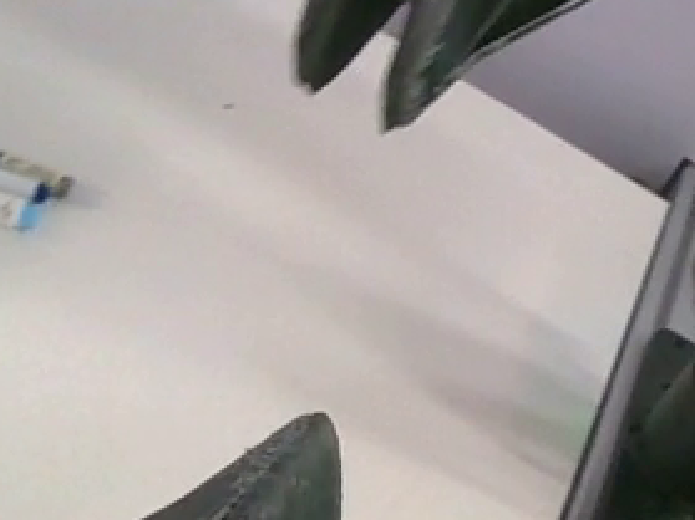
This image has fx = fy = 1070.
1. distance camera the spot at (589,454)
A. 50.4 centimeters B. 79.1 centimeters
A. 50.4 centimeters
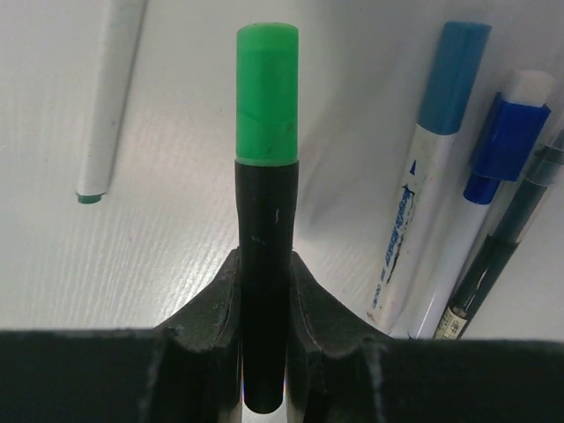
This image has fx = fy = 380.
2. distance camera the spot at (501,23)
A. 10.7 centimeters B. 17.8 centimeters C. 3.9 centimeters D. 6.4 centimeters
A. 10.7 centimeters
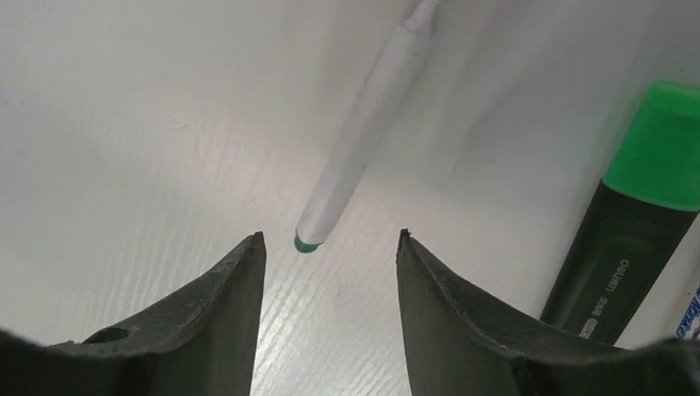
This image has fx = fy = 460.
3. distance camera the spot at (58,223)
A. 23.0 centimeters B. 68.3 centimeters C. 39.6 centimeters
A. 23.0 centimeters
